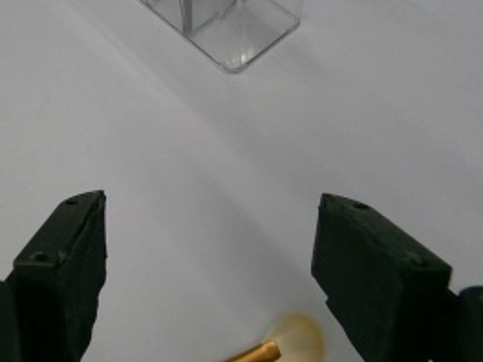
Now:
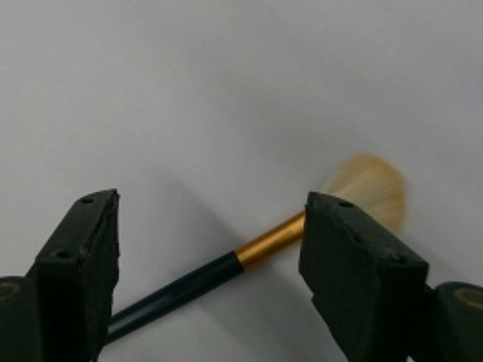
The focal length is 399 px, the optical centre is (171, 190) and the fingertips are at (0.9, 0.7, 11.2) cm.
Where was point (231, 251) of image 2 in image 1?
out of view
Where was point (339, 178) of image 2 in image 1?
[278, 327]
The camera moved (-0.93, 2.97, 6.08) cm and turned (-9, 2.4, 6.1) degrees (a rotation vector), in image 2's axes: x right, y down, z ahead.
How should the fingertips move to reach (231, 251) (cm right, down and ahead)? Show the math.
Match in image 1: out of view, so can't triangulate
Depth ≈ 12.8 cm
Right of the camera = (x − centre x) × depth ÷ focal length = (231 − 171) × 12.8 ÷ 399 = 1.9 cm
Down from the camera = (y − centre y) × depth ÷ focal length = (251 − 190) × 12.8 ÷ 399 = 2.0 cm
From the fingertips = (right, down, depth) − fingertips = (1.9, 2.0, 12.8) − (0.9, 0.7, 11.2) = (1.0, 1.3, 1.6) cm
Between the fingers? maybe
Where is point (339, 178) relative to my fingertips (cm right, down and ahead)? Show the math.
Match in image 1: (278, 327)
Lens distortion: small
With the camera's turn undone = (278, 327) rotated by (9, -2.4, -6.1) degrees = (267, 249)
Parallax in x = 267 − 339 = -72 px
Pixels from centre = 267 − 171 = 96 px
Depth = (focal length × move right − pixels from centre × move ahead) ÷ parallax = (399 × (-0.93) − 96 × 6.08) ÷ (-72) = (-371.07 − 583.68) ÷ (-72) = -954.75 ÷ (-72) = 13.3 cm
Right of the camera = (x − centre x) × depth ÷ focal length = (339 − 171) × 13.3 ÷ 399 = 5.6 cm
Down from the camera = (y − centre y) × depth ÷ focal length = (178 − 190) × 13.3 ÷ 399 = -0.4 cm
From the fingertips = (right, down, depth) − fingertips = (5.6, -0.4, 13.3) − (0.9, 0.7, 11.2) = (4.7, -1.1, 2.1) cm
Between the fingers? no
